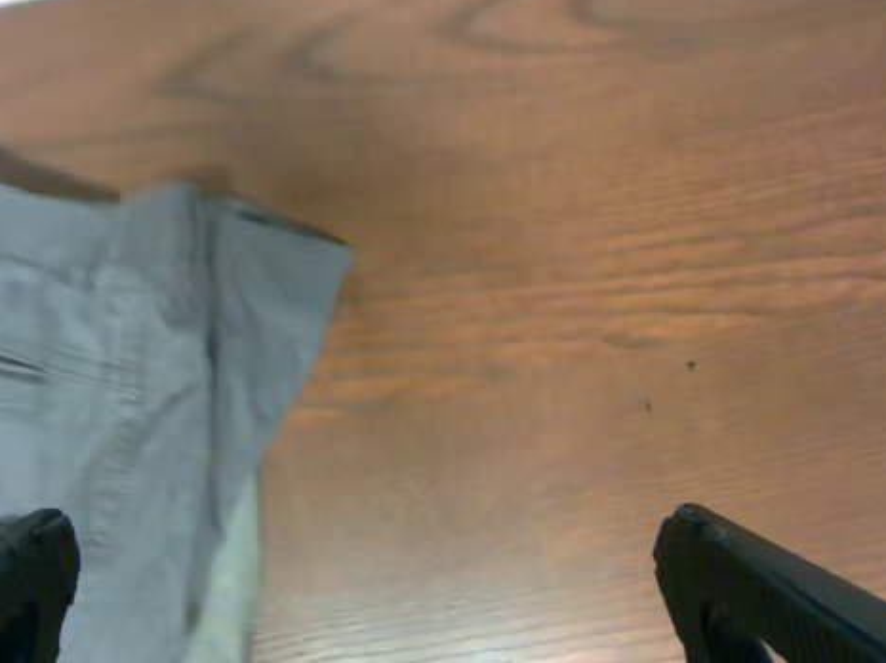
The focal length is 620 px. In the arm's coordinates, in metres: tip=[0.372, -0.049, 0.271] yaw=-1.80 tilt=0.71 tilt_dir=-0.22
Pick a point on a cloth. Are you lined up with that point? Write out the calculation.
Cloth: pixel (44, 351)
Spot straight below the gripper: (369, 499)
Error right in the picture ≈ -0.163 m
Error up in the picture ≈ 0.072 m
Picture right, in the arm's axes = (cos(yaw), sin(yaw)) = (cos(-1.80), sin(-1.80)) = (-0.227, -0.974)
Picture up, in the arm's axes = (-sin(yaw), cos(yaw)) = (0.974, -0.227)
Move = error right × picture right + error up × picture up = -0.163 × (-0.227, -0.974) + 0.072 × (0.974, -0.227) = (0.107, 0.142) m
New position = tip + move = (0.372, -0.049) + (0.107, 0.142) = (0.479, 0.093) m
Distance to move = √(0.107² + 0.142²) = 0.178 m
Lined up (within 0.02 m)? 0.178 ≥ 0.02, so no
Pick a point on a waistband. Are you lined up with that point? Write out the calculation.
Waistband: pixel (44, 231)
Spot straight below the gripper: (369, 499)
Error right in the picture ≈ -0.181 m
Error up in the picture ≈ 0.144 m
Picture right, in the arm's axes = (cos(yaw), sin(yaw)) = (cos(-1.80), sin(-1.80)) = (-0.227, -0.974)
Picture up, in the arm's axes = (-sin(yaw), cos(yaw)) = (0.974, -0.227)
Move = error right × picture right + error up × picture up = -0.181 × (-0.227, -0.974) + 0.144 × (0.974, -0.227) = (0.181, 0.144) m
New position = tip + move = (0.372, -0.049) + (0.181, 0.144) = (0.553, 0.095) m
Distance to move = √(0.181² + 0.144²) = 0.231 m
Lined up (within 0.02 m)? 0.231 ≥ 0.02, so no
